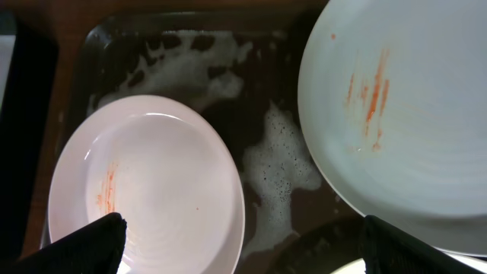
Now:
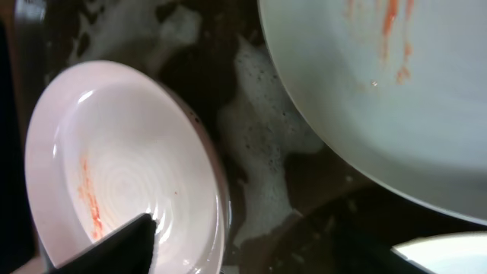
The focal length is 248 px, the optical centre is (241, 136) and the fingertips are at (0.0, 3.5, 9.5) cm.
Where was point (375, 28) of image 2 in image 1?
[362, 117]
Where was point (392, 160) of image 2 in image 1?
[366, 199]
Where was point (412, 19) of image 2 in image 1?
[383, 116]
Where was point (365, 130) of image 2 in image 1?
[350, 176]
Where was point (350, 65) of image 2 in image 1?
[344, 135]
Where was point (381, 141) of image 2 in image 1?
[360, 186]
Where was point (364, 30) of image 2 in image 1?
[355, 116]
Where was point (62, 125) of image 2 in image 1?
[101, 136]
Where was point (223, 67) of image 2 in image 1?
[254, 119]
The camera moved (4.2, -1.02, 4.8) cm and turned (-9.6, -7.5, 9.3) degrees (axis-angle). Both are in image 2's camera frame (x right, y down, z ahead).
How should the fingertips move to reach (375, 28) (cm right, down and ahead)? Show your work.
In image 1: (362, 117)
Lens distortion: small
Without the rotation = (362, 117) rotated by (9.6, 7.5, -9.3) degrees = (402, 46)
Parallax in x = 402 - 375 = 27 px
Pixels from centre = 402 - 241 = 161 px
Depth = (focal length * move right - pixels from centre * move ahead) / parallax = (248 * 4.2 - 161 * 4.8) / 27 = (1041.6 - 772.8) / 27 = 268.8 / 27 = 10.0 cm
Right of the camera = (x - centre x) * depth / focal length = (375 - 241) * 10.0 / 248 = 5.4 cm
Down from the camera = (y - centre y) * depth / focal length = (28 - 136) * 10.0 / 248 = -4.4 cm
From the fingertips = (right, down, depth) - fingertips = (5.4, -4.4, 10.0) - (0.0, 3.5, 9.5) = (5.4, -7.9, 0.5) cm
Would closing now pinch that exact spot? no
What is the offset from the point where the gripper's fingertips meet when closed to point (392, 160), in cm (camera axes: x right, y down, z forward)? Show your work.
In image 1: (366, 199)
Lens distortion: small
Without the rotation = (366, 199) rotated by (9.6, 7.5, -9.3) degrees = (412, 135)
Parallax in y = 135 - 160 = -25 px
Pixels from centre = 135 - 136 = -1 px
Depth = (focal length * move down - pixels from centre * move ahead) / parallax = (248 * (-1.02) - (-1) * 4.8) / (-25) = (-252.96 - (-4.8)) / (-25) = -248.16 / (-25) = 9.9 cm
Right of the camera = (x - centre x) * depth / focal length = (392 - 241) * 9.9 / 248 = 6.0 cm
Down from the camera = (y - centre y) * depth / focal length = (160 - 136) * 9.9 / 248 = 1.0 cm
From the fingertips = (right, down, depth) - fingertips = (6.0, 1.0, 9.9) - (0.0, 3.5, 9.5) = (6.0, -2.5, 0.4) cm
Would closing now pinch that exact spot? no
